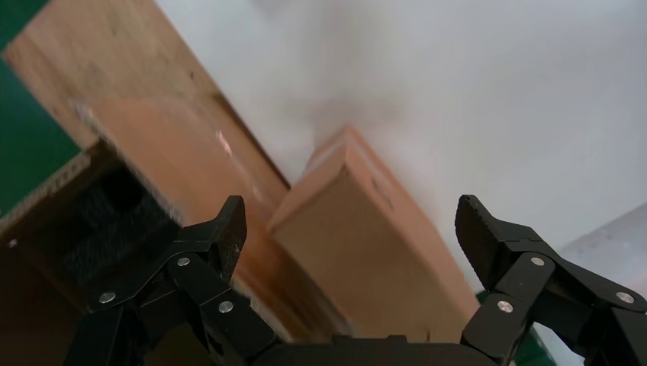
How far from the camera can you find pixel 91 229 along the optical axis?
357 mm

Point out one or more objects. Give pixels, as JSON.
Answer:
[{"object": "box", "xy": [367, 245]}]

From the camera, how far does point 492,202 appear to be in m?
0.37

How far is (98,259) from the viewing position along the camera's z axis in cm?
36.3

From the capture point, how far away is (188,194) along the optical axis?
217 mm

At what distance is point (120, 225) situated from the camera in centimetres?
34.9

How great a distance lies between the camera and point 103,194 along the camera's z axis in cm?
35.3

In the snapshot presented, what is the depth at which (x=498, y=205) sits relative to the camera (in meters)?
0.37
